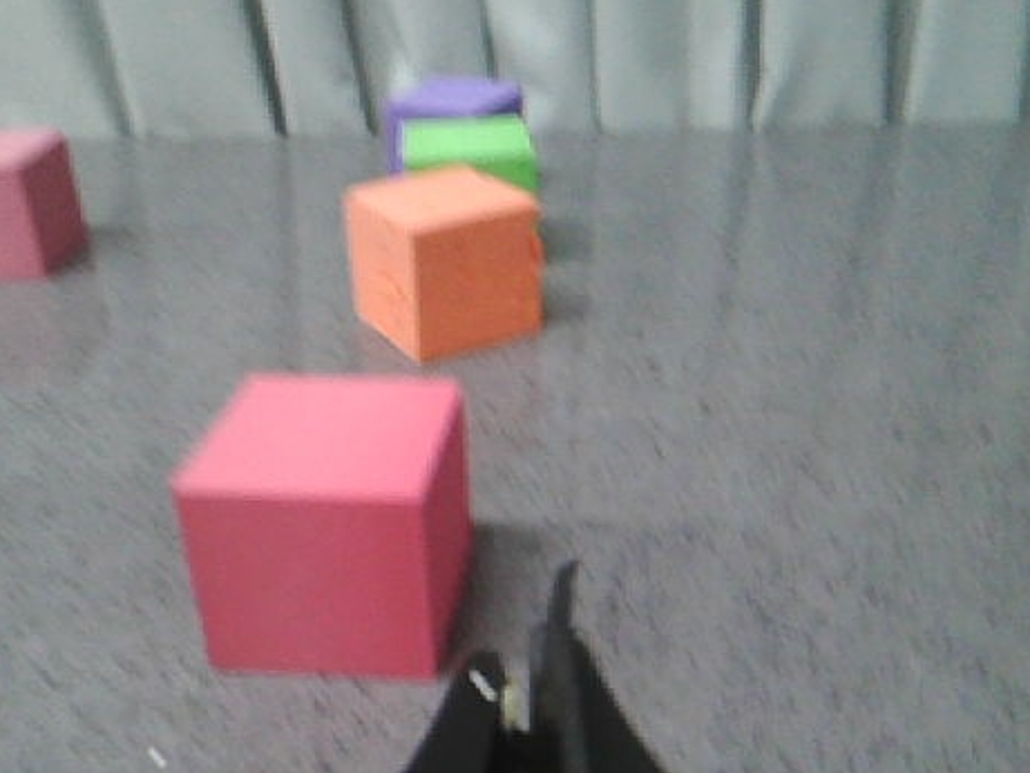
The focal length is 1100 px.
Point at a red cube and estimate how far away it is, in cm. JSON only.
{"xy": [320, 499], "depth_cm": 26.2}
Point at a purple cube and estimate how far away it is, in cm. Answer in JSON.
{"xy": [445, 97], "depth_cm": 61.0}
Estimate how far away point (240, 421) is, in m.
0.29
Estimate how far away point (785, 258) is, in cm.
53.8
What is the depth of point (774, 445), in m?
0.39
